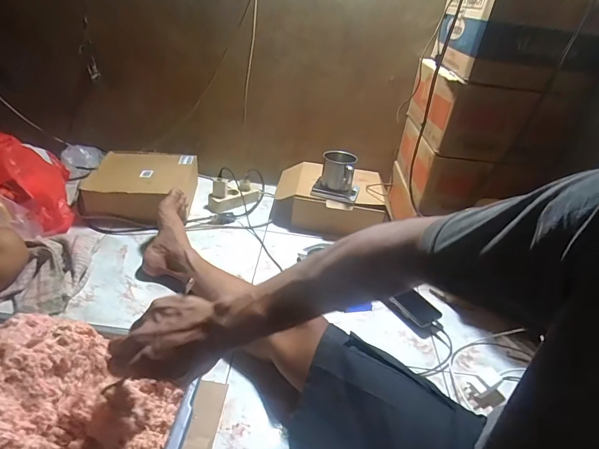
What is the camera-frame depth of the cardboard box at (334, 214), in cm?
116.3
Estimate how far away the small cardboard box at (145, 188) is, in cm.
110.0
